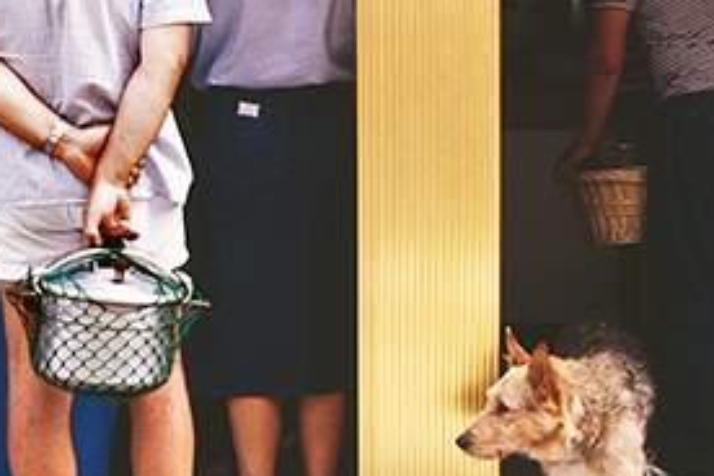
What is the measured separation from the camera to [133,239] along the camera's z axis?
3.64 meters

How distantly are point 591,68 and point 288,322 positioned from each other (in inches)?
55.0

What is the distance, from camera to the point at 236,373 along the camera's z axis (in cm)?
433

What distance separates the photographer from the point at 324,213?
14.1 ft

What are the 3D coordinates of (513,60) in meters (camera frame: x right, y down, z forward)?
(0.67, -0.75, 6.92)

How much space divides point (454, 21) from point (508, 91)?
2.79 m

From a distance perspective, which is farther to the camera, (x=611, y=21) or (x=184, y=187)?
(x=611, y=21)

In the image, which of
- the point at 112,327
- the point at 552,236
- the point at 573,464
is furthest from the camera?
the point at 552,236

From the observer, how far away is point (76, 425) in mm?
4364

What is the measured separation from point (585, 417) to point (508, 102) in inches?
109

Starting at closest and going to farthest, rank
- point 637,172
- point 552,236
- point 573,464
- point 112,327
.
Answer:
point 112,327, point 573,464, point 637,172, point 552,236

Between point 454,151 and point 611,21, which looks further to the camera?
point 611,21

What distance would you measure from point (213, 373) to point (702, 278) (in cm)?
171

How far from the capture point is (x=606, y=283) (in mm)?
6906

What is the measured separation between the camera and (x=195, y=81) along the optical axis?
4246 millimetres

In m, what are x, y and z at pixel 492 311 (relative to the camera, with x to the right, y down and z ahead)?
(0.33, 0.18, 3.97)

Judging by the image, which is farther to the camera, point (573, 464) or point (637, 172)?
point (637, 172)

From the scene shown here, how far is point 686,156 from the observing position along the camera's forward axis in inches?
200

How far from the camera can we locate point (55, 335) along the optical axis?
3.39 meters

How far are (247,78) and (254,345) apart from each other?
2.31 feet

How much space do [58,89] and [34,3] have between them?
196 mm

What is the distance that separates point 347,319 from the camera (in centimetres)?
443

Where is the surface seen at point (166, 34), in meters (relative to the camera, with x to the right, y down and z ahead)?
(-0.43, -0.46, 3.70)
